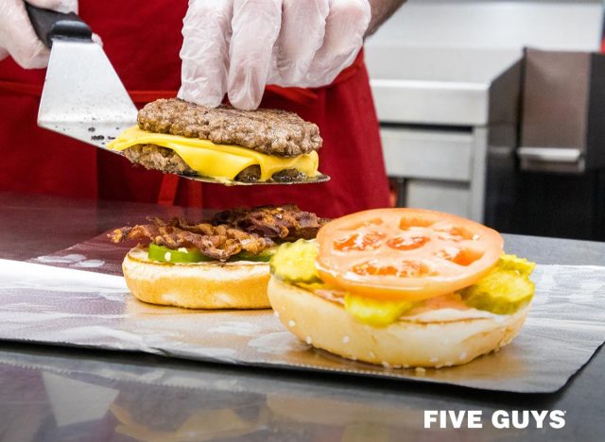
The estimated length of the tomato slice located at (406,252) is eight centimetres.
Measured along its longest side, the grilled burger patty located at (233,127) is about nine centimetres.
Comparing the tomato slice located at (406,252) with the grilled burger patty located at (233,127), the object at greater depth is the grilled burger patty.
